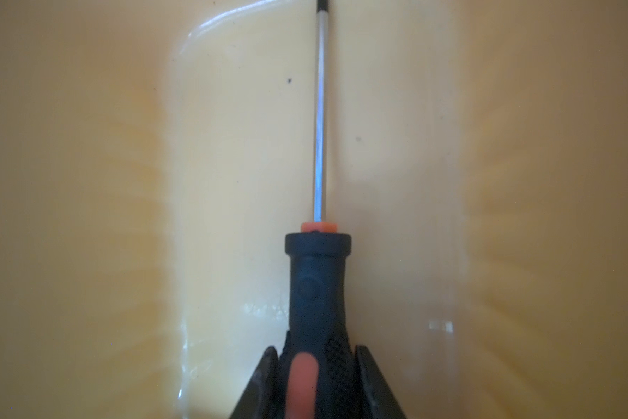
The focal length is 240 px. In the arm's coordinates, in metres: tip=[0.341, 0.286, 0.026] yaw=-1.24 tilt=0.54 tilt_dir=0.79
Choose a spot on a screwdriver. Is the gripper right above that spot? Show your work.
Screwdriver: at (317, 249)
Spot straight below the gripper: (315, 356)
Gap right in the image ≈ 0.004 m
Gap up in the image ≈ 0.041 m
Image right, in the arm's axes = (cos(yaw), sin(yaw)) = (cos(-1.24), sin(-1.24)) = (0.325, -0.946)
Image up, in the arm's axes = (-sin(yaw), cos(yaw)) = (0.946, 0.325)
Move = gap right × image right + gap up × image up = 0.004 × (0.325, -0.946) + 0.041 × (0.946, 0.325) = (0.040, 0.010) m
Target = tip + move = (0.341, 0.286) + (0.040, 0.010) = (0.381, 0.296) m
Distance to move = √(0.040² + 0.010²) = 0.041 m
Lined up (within 0.02 m)? 0.041 ≥ 0.02, so no
